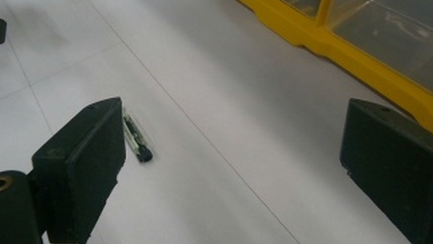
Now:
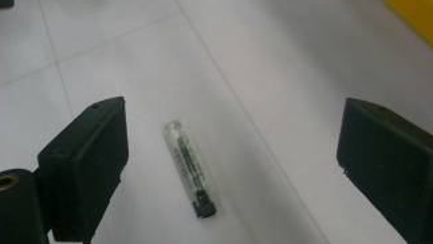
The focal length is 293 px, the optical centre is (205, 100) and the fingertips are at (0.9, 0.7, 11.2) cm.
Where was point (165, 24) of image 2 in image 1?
[111, 52]
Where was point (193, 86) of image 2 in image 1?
[134, 87]
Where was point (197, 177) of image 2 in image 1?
[138, 138]
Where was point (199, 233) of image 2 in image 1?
[141, 174]
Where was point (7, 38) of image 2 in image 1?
out of view
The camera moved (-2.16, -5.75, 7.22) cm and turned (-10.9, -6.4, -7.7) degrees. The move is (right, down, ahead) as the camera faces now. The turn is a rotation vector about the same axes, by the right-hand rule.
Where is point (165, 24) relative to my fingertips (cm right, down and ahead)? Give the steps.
Same point in image 1: (111, 52)
Lens distortion: small
Without the rotation = (111, 52) rotated by (10.9, 6.4, 7.7) degrees = (153, -16)
Disparity in y = -16 - 24 = -40 px
Pixels from centre = -16 - 100 = -116 px
Depth = (focal length * move down - pixels from centre * move ahead) / disparity = (293 * (-5.75) - (-116) * 7.22) / (-40) = (-1684.75 - (-837.52)) / (-40) = -847.23 / (-40) = 21.2 cm
Right of the camera = (x - centre x) * depth / focal length = (165 - 205) * 21.2 / 293 = -2.9 cm
Down from the camera = (y - centre y) * depth / focal length = (24 - 100) * 21.2 / 293 = -5.5 cm
From the fingertips = (right, down, depth) - fingertips = (-2.9, -5.5, 21.2) - (0.9, 0.7, 11.2) = (-3.8, -6.2, 10.0) cm
If I closed now, would that point be between the fingertips? no
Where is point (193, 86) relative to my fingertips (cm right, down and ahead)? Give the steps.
Same point in image 1: (134, 87)
Lens distortion: small
Without the rotation = (134, 87) rotated by (10.9, 6.4, 7.7) degrees = (172, 24)
Disparity in y = 24 - 86 = -62 px
Pixels from centre = 24 - 100 = -76 px
Depth = (focal length * move down - pixels from centre * move ahead) / disparity = (293 * (-5.75) - (-76) * 7.22) / (-62) = (-1684.75 - (-548.72)) / (-62) = -1136.03 / (-62) = 18.3 cm
Right of the camera = (x - centre x) * depth / focal length = (193 - 205) * 18.3 / 293 = -0.7 cm
Down from the camera = (y - centre y) * depth / focal length = (86 - 100) * 18.3 / 293 = -0.9 cm
From the fingertips = (right, down, depth) - fingertips = (-0.7, -0.9, 18.3) - (0.9, 0.7, 11.2) = (-1.6, -1.6, 7.1) cm
If I closed now, would that point be between the fingertips? no
